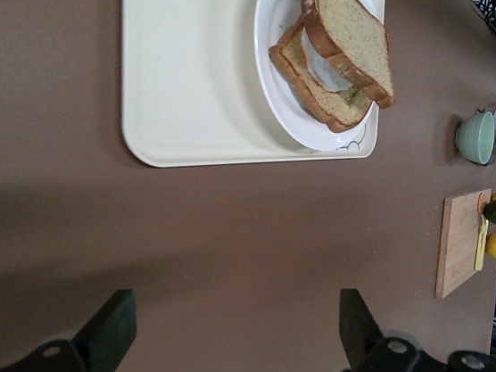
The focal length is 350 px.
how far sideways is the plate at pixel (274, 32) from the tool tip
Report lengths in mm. 24 to the right
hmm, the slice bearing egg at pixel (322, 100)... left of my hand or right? right
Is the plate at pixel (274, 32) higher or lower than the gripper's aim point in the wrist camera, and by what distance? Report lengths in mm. 186 up
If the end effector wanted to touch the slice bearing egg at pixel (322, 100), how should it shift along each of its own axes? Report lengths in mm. 80 to the right; 115 up; 237 forward
